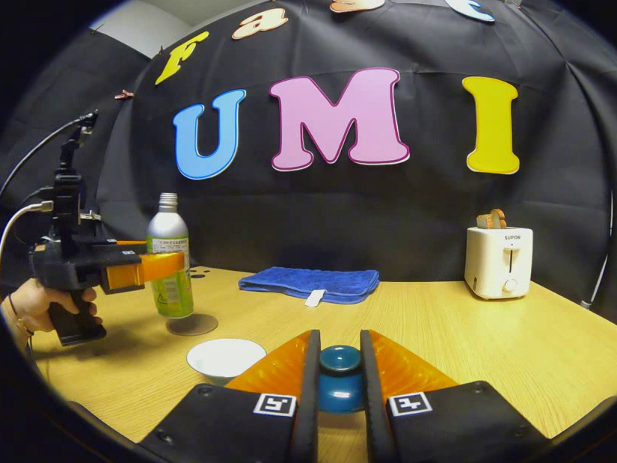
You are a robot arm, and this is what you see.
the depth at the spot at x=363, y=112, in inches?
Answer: About 22.2 in.
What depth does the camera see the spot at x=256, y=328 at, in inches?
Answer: Approximately 15.2 in.
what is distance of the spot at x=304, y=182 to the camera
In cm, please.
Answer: About 68.7 cm.
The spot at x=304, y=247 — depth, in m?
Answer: It's roughly 0.738 m from the lens.
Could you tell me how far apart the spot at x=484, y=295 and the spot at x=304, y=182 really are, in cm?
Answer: Approximately 57.0 cm.
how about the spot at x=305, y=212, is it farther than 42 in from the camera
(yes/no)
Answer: No
